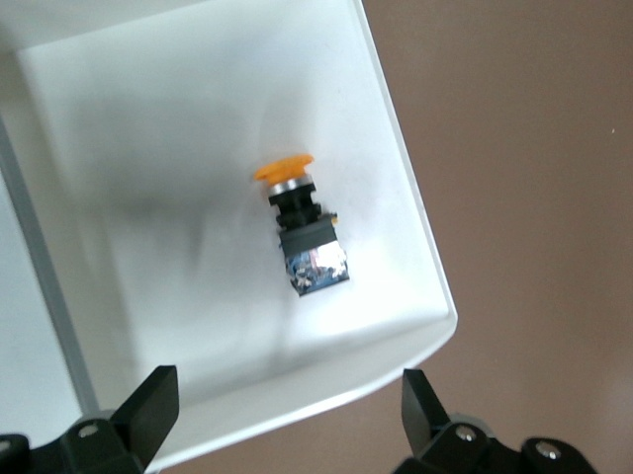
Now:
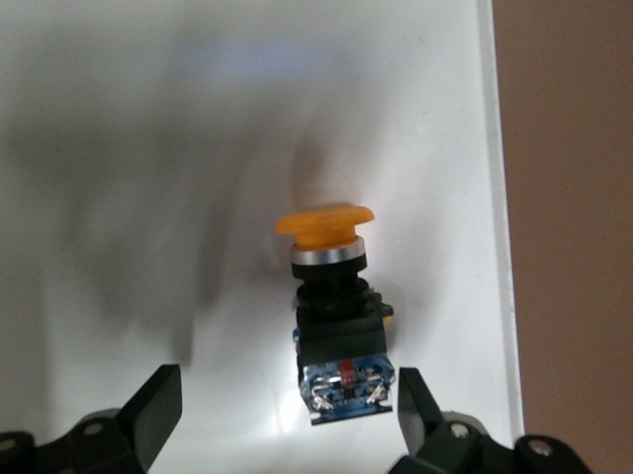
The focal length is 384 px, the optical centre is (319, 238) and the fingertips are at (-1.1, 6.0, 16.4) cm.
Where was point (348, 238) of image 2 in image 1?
[300, 173]
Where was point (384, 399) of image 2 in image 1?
[343, 273]
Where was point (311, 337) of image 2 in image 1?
[287, 239]
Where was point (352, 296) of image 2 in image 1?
[308, 208]
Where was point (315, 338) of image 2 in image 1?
[290, 239]
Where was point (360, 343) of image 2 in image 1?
[320, 237]
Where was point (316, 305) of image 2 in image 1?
[287, 218]
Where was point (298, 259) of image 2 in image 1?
[271, 191]
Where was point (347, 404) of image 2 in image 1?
[320, 279]
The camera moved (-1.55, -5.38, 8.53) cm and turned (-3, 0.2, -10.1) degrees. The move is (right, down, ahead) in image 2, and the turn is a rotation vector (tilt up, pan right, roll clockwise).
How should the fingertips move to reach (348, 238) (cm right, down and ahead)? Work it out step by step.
Same point in image 1: (300, 173)
Lens distortion: small
With the camera's turn undone = (300, 173) rotated by (3, -0.2, 10.1) degrees = (312, 150)
Shift in y = 150 - 238 = -88 px
Pixels from centre = 150 - 238 = -88 px
Depth = (focal length * move down - pixels from centre * move ahead) / shift = (384 * (-5.38) - (-88) * 8.53) / (-88) = (-2065.92 - (-750.64)) / (-88) = -1315.28 / (-88) = 14.9 cm
Right of the camera = (x - centre x) * depth / focal length = (348 - 319) * 14.9 / 384 = 1.1 cm
Down from the camera = (y - centre y) * depth / focal length = (238 - 238) * 14.9 / 384 = 0.0 cm
From the fingertips = (right, down, depth) - fingertips = (1.1, 0.0, 14.9) - (-1.1, 6.0, 16.4) = (2.2, -6.0, -1.5) cm
Between the fingers? no
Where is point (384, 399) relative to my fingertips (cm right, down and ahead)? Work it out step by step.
Same point in image 1: (343, 273)
Lens distortion: small
With the camera's turn undone = (343, 273) rotated by (3, -0.2, 10.1) degrees = (337, 256)
Shift in y = 256 - 399 = -143 px
Pixels from centre = 256 - 238 = 18 px
Depth = (focal length * move down - pixels from centre * move ahead) / shift = (384 * (-5.38) - 18 * 8.53) / (-143) = (-2065.92 - 153.54) / (-143) = -2219.46 / (-143) = 15.5 cm
Right of the camera = (x - centre x) * depth / focal length = (384 - 319) * 15.5 / 384 = 2.6 cm
Down from the camera = (y - centre y) * depth / focal length = (399 - 238) * 15.5 / 384 = 6.5 cm
From the fingertips = (right, down, depth) - fingertips = (2.6, 6.5, 15.5) - (-1.1, 6.0, 16.4) = (3.7, 0.5, -0.9) cm
Between the fingers? maybe
